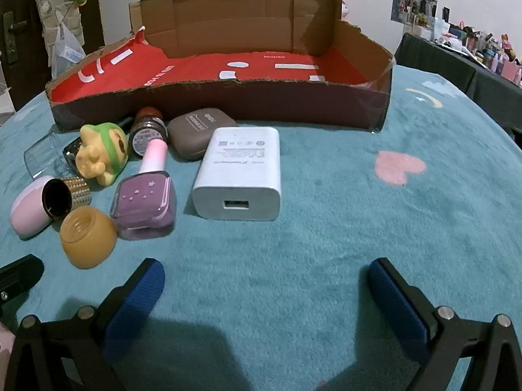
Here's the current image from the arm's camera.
For the white charger block at (237, 185), the width is 43 millimetres.
Along the camera's viewing axis, the white charger block at (237, 185) is 118 millimetres out.
